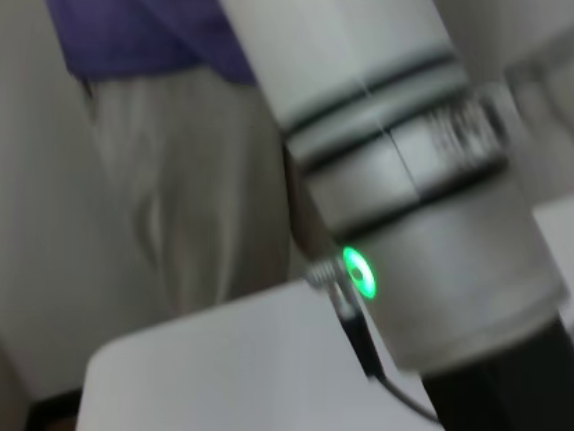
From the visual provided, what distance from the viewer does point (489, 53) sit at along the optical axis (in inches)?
44.12

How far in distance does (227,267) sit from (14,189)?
677 mm

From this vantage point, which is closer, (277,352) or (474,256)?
(474,256)

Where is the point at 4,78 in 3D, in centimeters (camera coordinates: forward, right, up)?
(148.7, -47.5, 23.1)

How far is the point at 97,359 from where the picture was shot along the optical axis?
698mm

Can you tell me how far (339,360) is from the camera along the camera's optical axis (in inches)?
23.47

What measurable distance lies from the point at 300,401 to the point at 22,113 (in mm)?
1096

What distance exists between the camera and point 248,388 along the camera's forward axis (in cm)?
60.0

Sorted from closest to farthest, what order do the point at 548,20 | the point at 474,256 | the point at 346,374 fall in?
1. the point at 474,256
2. the point at 346,374
3. the point at 548,20

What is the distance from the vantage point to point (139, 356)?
684mm

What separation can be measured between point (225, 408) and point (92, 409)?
11.3 centimetres

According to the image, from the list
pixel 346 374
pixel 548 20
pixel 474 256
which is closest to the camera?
pixel 474 256

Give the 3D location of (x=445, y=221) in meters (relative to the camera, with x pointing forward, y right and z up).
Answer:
(0.251, 0.048, -0.002)

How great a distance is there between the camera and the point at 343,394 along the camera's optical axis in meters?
0.560

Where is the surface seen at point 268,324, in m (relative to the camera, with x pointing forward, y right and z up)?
(0.667, -0.014, -0.087)

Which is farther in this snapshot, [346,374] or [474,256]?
[346,374]

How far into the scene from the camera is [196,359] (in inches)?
25.78

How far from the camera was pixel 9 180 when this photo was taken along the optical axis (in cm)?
155.5

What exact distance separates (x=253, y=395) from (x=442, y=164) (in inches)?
14.73

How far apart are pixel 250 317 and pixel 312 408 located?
0.474 ft

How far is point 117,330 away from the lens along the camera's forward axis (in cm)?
174.1

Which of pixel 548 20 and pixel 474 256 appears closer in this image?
pixel 474 256
